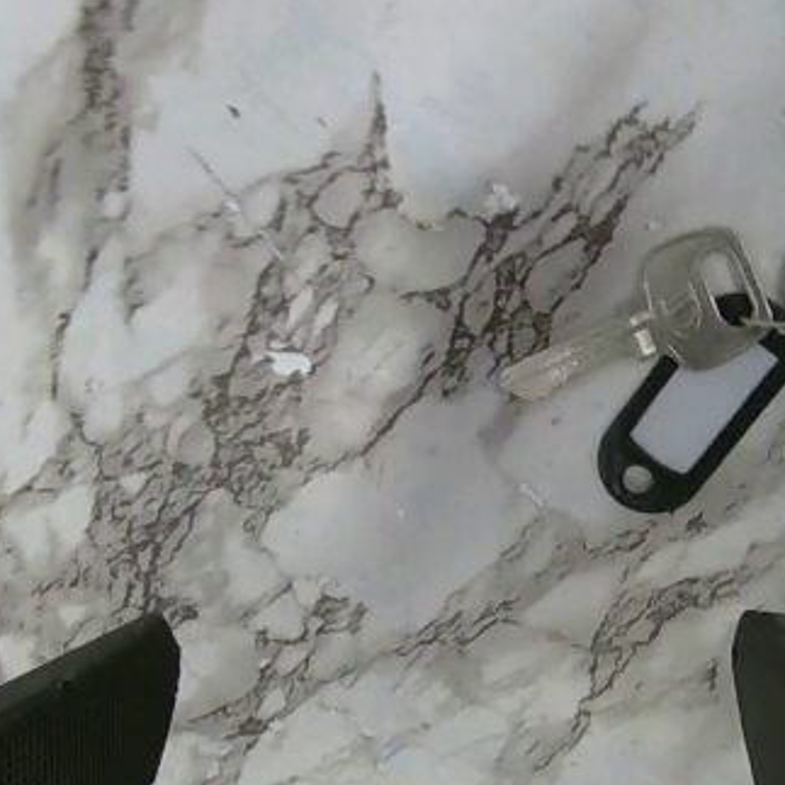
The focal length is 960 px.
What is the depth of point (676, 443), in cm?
19.0
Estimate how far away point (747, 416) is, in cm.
18.6
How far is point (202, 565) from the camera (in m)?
0.220
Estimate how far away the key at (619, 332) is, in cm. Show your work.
True span: about 5.2 cm
Opposite edges: (502, 380), (755, 278)
Span in the image = sqrt((755 - 502)^2 + (380 - 278)^2) = 273 px
Distance from the camera = focal length * true span / span in the image = 960 * 5.2 / 273 = 18.3 cm
